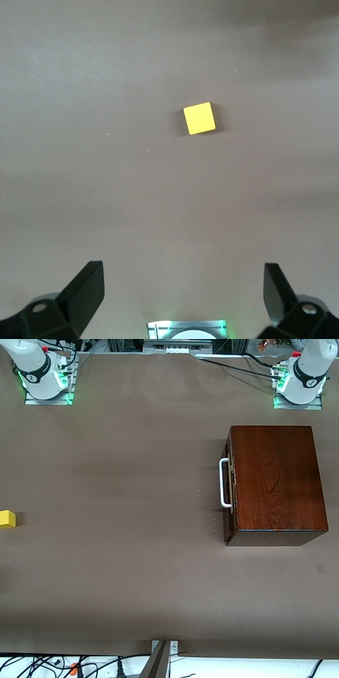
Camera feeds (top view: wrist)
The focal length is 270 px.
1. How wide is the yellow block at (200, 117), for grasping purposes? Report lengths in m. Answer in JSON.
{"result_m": 0.052}
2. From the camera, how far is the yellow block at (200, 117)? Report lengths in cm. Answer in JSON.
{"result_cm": 49.9}
